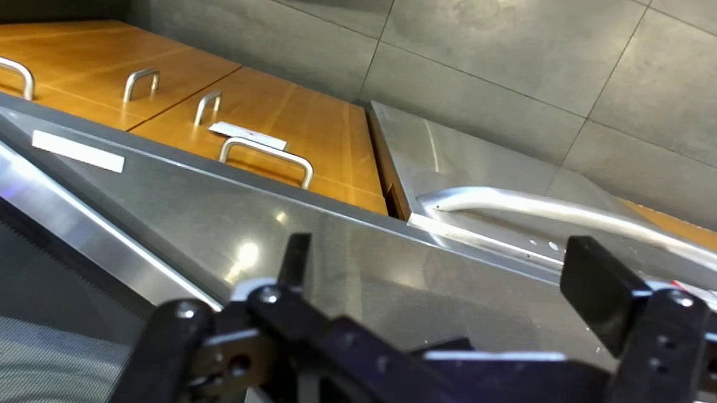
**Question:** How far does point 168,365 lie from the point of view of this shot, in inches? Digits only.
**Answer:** 3.5

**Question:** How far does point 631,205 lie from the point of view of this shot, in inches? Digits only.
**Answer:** 45.8

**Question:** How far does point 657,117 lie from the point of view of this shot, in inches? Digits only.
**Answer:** 46.0

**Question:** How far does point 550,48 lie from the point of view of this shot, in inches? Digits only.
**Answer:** 43.1

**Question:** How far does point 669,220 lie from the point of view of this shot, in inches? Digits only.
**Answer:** 46.4

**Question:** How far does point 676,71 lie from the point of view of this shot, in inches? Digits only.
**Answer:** 44.2

